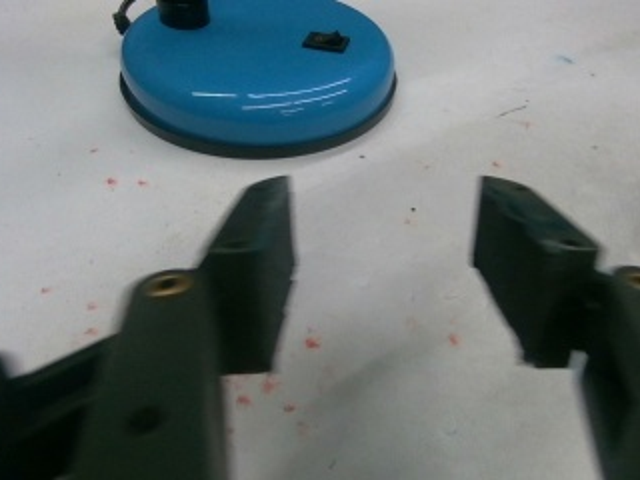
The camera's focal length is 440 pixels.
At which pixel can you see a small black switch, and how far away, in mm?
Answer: (x=327, y=41), 219 mm
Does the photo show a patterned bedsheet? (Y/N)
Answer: N
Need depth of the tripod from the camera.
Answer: tripod not found
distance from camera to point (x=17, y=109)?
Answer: 218 mm
